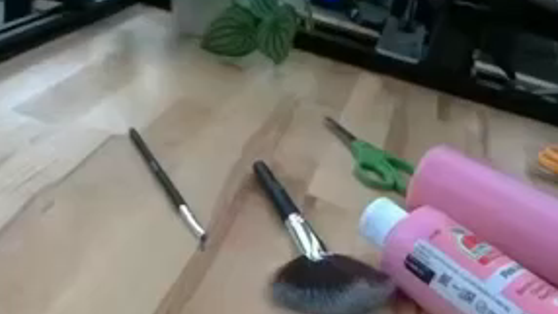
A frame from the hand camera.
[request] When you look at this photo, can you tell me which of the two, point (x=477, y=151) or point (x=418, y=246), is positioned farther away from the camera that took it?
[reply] Point (x=477, y=151)
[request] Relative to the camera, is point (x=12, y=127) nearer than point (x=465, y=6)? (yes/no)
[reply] Yes
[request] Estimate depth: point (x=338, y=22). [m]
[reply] 0.811 metres
